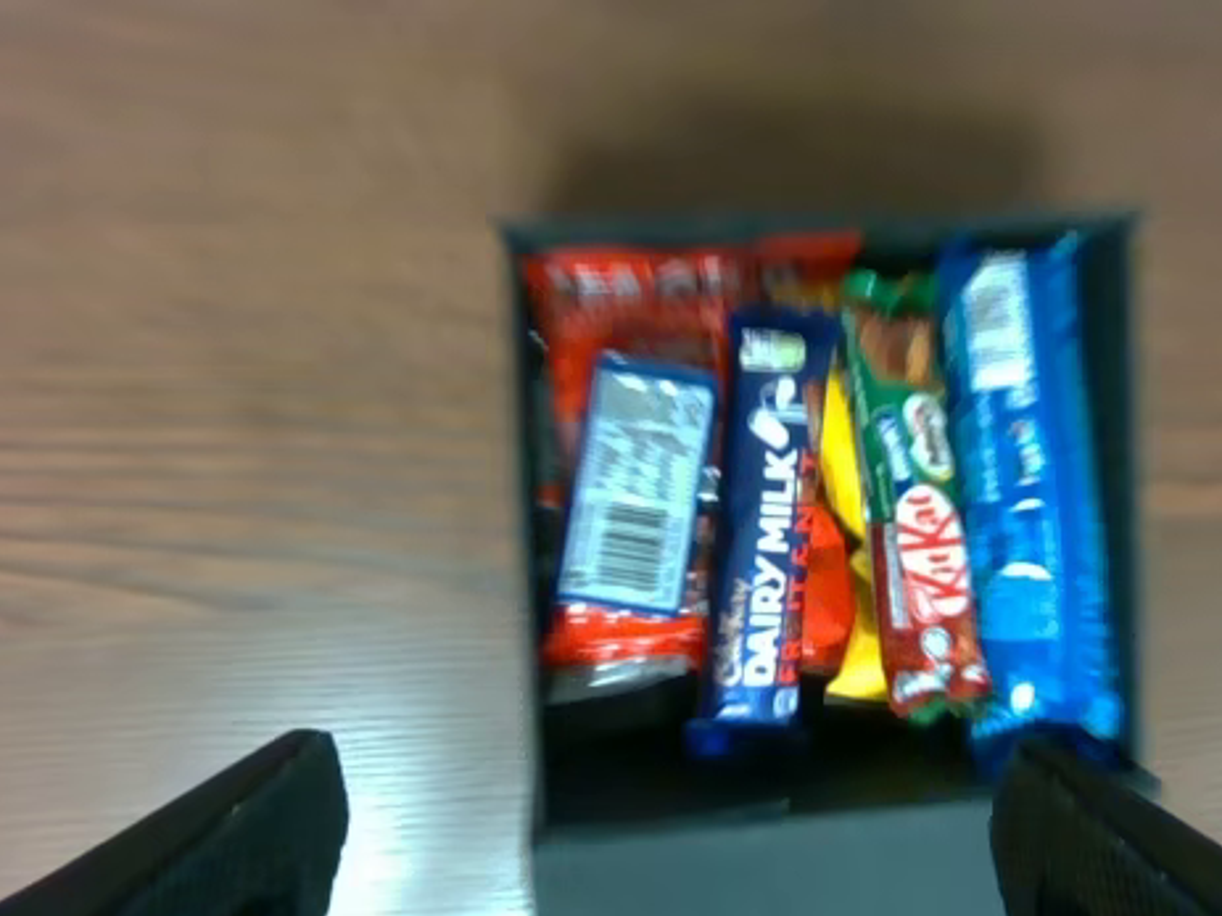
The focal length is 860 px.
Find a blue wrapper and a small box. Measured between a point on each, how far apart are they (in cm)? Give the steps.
Blue wrapper: at (1014, 312), depth ≈ 26.7 cm
Small box: at (827, 853), depth ≈ 26.3 cm
Gap across the image ≈ 17.8 cm
Depth gap = 26.7 - 26.3 = 0.4 cm
Distance = √(gap across the image² + depth gap²) = √(17.8² + 0.4²) = 17.8 cm
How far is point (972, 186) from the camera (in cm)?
33.8
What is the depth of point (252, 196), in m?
0.307
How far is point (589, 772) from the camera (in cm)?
28.3
